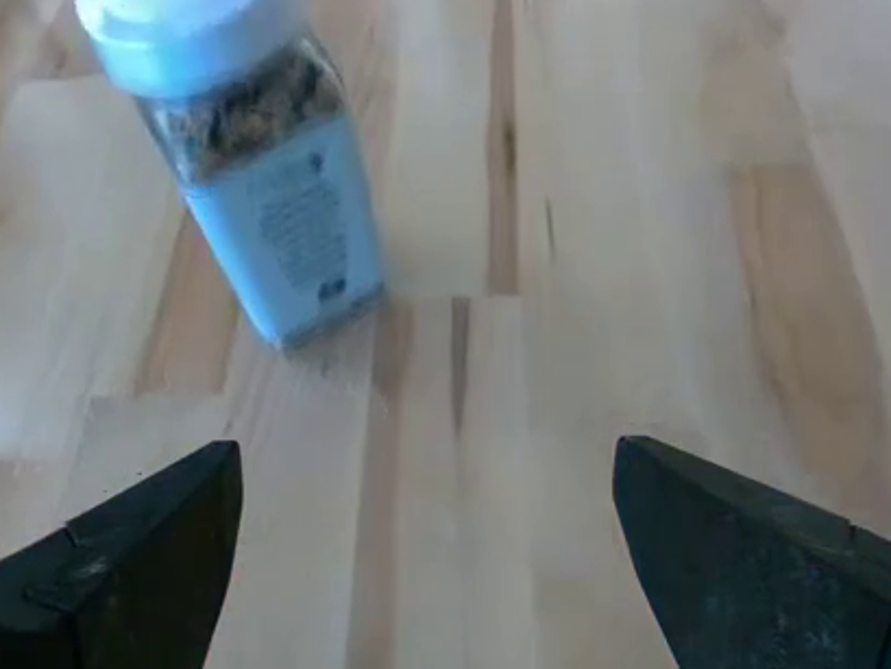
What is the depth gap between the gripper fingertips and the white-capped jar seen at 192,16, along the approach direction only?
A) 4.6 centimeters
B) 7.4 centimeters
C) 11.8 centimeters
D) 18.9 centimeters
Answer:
A
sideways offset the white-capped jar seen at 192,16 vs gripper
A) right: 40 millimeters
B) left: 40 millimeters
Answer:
B
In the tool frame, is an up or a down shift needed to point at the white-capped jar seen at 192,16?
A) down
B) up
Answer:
B
